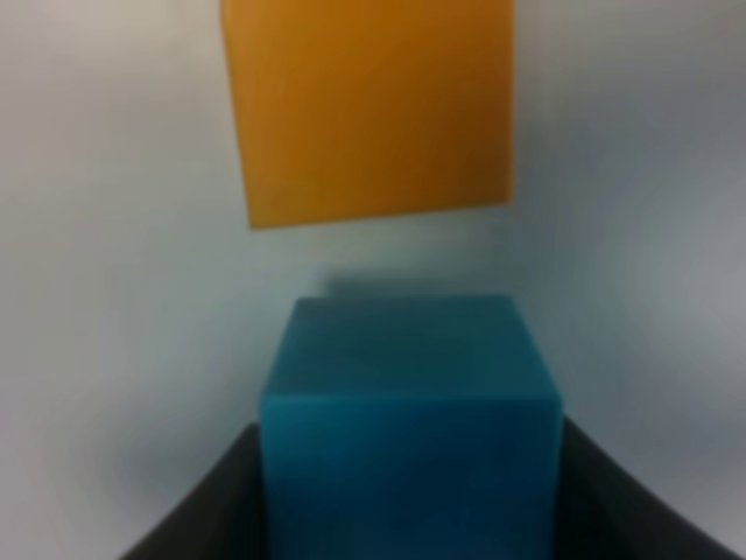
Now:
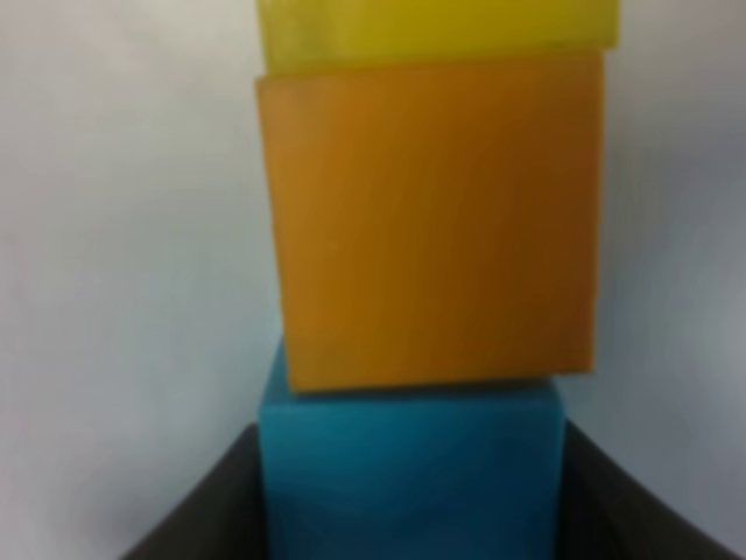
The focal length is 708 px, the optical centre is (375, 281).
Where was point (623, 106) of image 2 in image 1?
out of view
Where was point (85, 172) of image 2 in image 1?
[44, 45]
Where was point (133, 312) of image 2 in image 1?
[95, 181]
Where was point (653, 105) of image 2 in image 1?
out of view
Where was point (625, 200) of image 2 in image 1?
[541, 68]
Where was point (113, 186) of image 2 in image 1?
[71, 59]
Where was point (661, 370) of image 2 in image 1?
[576, 226]
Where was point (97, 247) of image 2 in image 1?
[58, 119]
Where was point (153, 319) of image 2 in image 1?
[114, 188]
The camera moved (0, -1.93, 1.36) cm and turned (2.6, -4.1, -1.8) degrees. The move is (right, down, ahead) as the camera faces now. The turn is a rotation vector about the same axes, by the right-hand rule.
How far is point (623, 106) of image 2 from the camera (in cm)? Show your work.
In image 1: out of view, so can't triangulate
Depth ≈ 11.8 cm
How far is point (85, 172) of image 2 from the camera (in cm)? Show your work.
In image 1: (44, 45)
Lens distortion: small
With the camera's turn undone = (44, 45) rotated by (-2.6, 4.1, 1.8) degrees = (115, 78)
Parallax in y = 78 - 172 = -94 px
Pixels from centre = 78 - 281 = -203 px
Depth = (focal length · move down - pixels from centre · move ahead) / parallax = (708 · (-1.93) - (-203) · 1.36) / (-94) = (-1366.44 - (-276.08)) / (-94) = -1090.36 / (-94) = 11.6 cm
